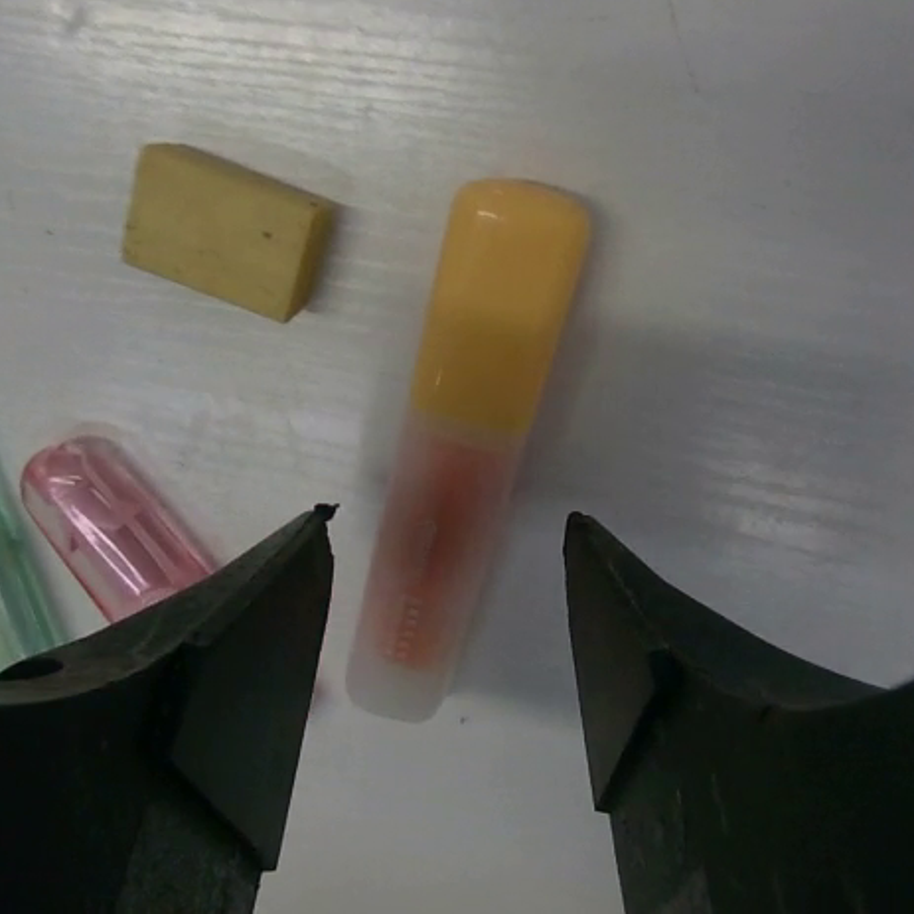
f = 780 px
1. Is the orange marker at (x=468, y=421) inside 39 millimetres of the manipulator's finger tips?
yes
